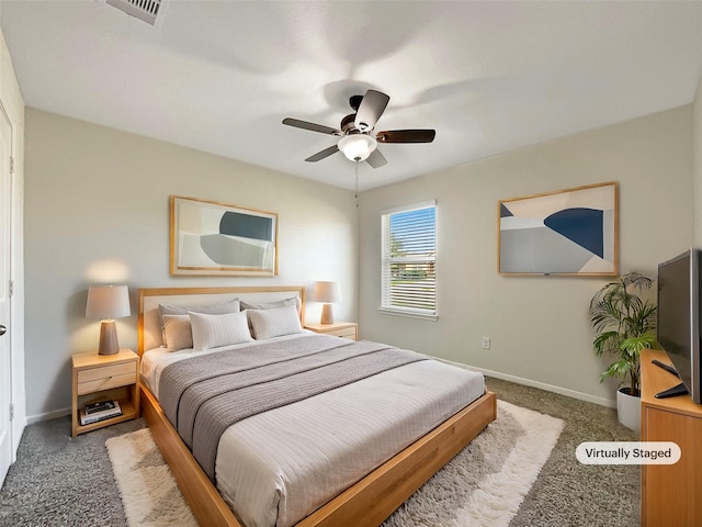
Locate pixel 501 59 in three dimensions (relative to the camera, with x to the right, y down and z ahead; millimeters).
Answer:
(918, -1239, 1922)

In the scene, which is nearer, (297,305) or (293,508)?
(293,508)

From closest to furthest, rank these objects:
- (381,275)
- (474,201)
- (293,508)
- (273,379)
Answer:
(293,508)
(273,379)
(474,201)
(381,275)

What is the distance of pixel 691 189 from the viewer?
2.40m

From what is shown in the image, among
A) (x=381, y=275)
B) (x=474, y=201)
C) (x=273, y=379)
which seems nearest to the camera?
(x=273, y=379)

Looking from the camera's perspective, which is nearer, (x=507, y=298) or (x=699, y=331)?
(x=699, y=331)

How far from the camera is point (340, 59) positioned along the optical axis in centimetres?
192

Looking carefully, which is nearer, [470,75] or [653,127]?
[470,75]

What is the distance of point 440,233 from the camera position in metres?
4.02

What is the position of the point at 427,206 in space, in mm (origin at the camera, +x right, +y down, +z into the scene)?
(1007, -747, 4172)

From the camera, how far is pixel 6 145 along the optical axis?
6.26 feet

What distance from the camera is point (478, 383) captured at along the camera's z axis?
7.64 ft

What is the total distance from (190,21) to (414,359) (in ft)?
8.62

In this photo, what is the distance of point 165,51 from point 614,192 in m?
3.55

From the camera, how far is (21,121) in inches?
92.6

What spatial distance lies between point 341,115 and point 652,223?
2.69 metres

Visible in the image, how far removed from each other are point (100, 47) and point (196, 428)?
7.32 ft

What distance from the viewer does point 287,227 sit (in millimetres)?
4152

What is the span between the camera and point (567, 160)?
118 inches

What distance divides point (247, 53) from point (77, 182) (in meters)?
1.99

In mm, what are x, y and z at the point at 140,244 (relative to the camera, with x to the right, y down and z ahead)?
(-2013, -184, 3025)

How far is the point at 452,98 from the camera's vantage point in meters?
2.34

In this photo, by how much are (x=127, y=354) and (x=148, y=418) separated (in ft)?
1.93
